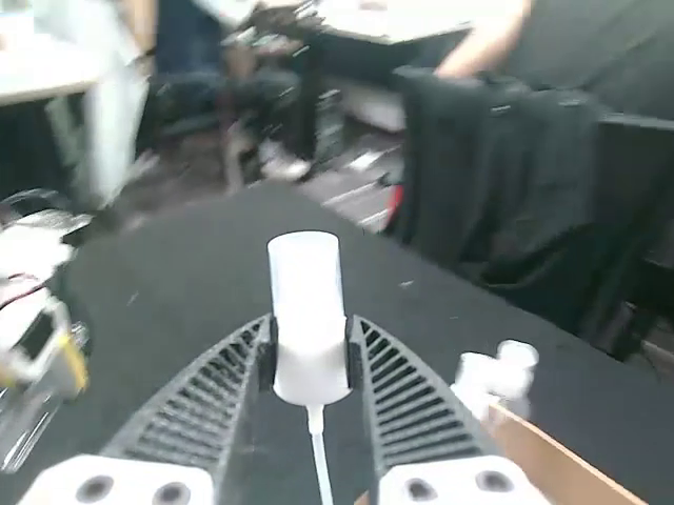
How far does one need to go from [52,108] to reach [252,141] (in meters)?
0.786

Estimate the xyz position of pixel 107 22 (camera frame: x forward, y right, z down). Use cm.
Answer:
(136.1, -63.3, -63.6)

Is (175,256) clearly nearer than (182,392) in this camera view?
No

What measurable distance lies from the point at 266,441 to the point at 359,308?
17.7cm

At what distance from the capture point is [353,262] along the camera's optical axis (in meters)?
0.589

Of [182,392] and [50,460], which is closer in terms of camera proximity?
[182,392]

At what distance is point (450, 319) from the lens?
50.8 centimetres

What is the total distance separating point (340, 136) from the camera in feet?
7.740

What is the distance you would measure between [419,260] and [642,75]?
1.175 ft

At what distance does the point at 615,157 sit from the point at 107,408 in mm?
629

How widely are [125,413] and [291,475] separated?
0.523 feet

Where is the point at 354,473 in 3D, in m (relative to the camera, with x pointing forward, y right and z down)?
(0.375, 0.018, 0.178)

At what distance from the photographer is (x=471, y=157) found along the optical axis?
2.232 feet

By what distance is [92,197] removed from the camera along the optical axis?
155.8 cm

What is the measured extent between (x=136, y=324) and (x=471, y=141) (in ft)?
1.617

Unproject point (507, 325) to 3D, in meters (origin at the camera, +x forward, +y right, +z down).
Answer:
(0.499, 0.184, 0.083)

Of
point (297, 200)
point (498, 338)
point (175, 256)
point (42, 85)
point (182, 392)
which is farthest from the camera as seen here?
point (42, 85)

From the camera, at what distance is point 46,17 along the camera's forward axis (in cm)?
133.9

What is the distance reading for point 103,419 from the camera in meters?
0.417

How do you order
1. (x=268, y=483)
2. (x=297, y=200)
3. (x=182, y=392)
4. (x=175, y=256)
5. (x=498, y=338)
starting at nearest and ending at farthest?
(x=182, y=392), (x=268, y=483), (x=498, y=338), (x=175, y=256), (x=297, y=200)

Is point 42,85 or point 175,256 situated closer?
point 175,256

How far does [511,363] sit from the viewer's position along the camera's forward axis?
1.059 ft

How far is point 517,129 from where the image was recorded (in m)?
0.634
